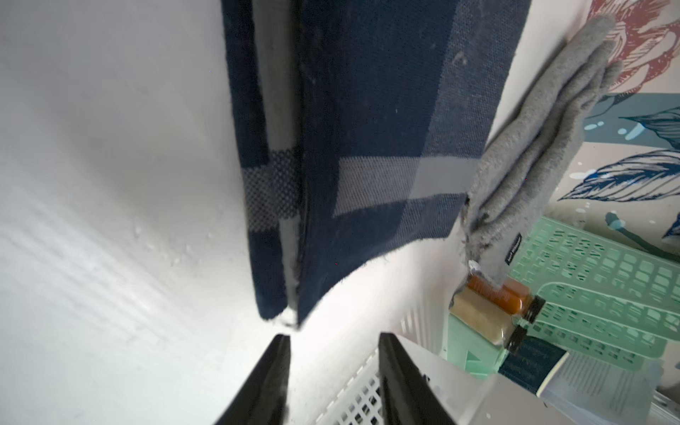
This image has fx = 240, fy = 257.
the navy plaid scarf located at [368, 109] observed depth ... 11.6 cm
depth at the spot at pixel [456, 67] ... 14.7 cm
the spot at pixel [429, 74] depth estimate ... 13.4 cm
